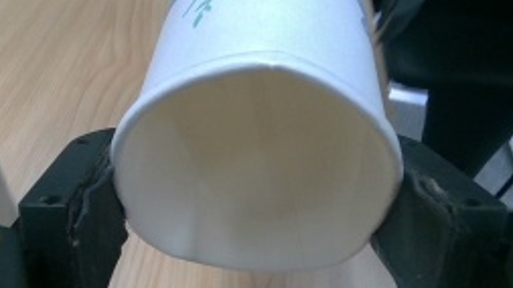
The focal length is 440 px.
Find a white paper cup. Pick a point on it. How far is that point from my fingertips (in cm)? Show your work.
Where the fingertips would meet: at (254, 176), depth ~ 11.2 cm
White paper cup: at (254, 153), depth ~ 8.6 cm
Forward = object depth - fingertip depth = 8.6 - 11.2 = -2.6 cm
Right of the fingertips ~ -0.2 cm
Down from the fingertips ~ -0.5 cm
Distance = sqrt(forward**2 + right**2 + down**2) = sqrt((-2.6)**2 + (-0.2)**2 + (-0.5)**2) = 2.7 cm
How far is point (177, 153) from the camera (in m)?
0.09
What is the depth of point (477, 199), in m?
0.07
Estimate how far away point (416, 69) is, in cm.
32.4
